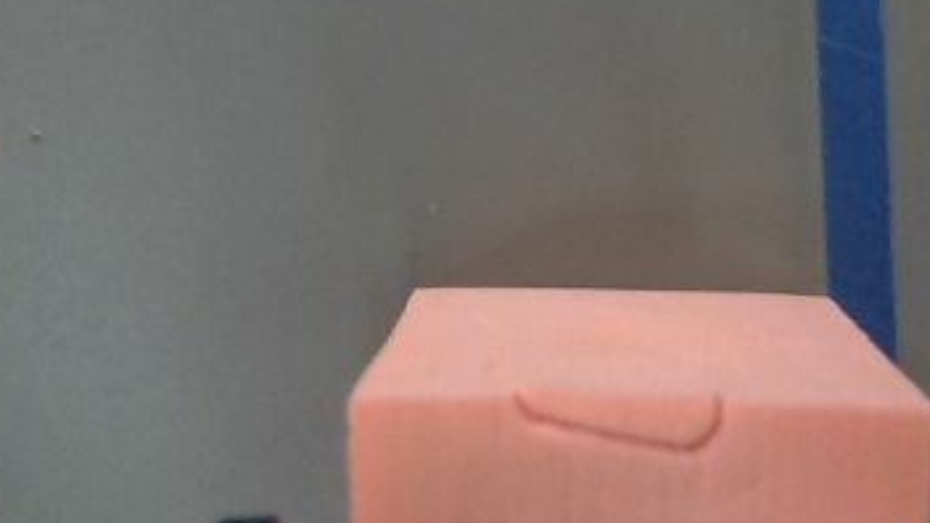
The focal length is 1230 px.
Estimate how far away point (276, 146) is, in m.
0.18
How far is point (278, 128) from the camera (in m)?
0.18
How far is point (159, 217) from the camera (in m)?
0.18
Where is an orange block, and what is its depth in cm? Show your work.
Position in the image: (643, 508)
Opposite edges: (352, 508), (928, 508)
Size in the image = 928 - 352 = 576 px
Actual size ≈ 5.9 cm
Distance from the camera = focal length * actual size / size in the image = 1230 * 5.9 / 576 = 12.6 cm
